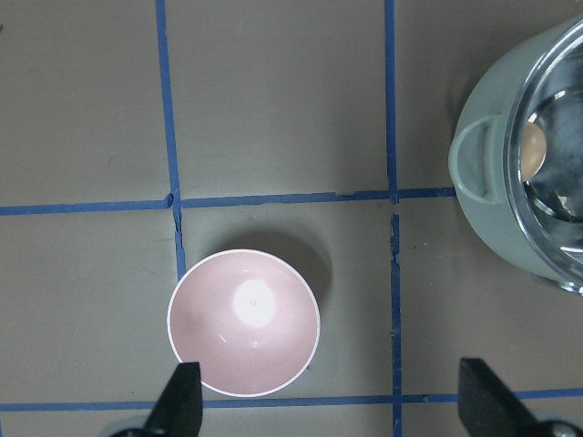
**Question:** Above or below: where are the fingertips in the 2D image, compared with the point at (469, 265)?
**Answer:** Below

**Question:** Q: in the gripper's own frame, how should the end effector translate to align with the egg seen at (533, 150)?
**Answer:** Right: 0.199 m, then up: 0.094 m

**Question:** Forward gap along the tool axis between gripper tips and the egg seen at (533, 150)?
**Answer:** Roughly 0.229 m

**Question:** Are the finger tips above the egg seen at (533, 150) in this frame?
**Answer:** No

